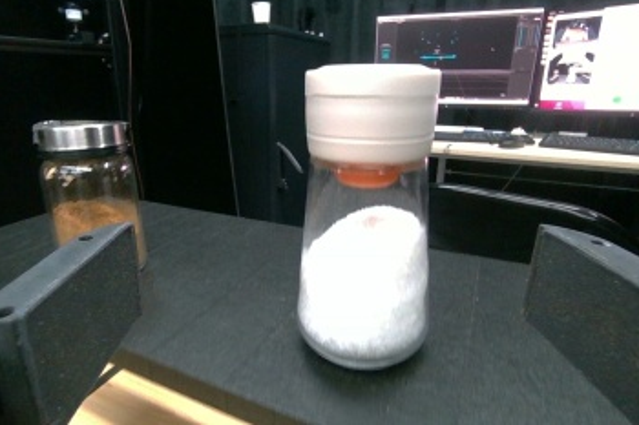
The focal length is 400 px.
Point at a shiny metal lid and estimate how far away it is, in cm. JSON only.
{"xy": [57, 135], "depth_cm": 25.5}
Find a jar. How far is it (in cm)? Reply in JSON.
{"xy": [86, 166], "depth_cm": 26.2}
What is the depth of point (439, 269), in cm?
30.6
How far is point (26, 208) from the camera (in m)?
1.241
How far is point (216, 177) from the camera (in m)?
1.467
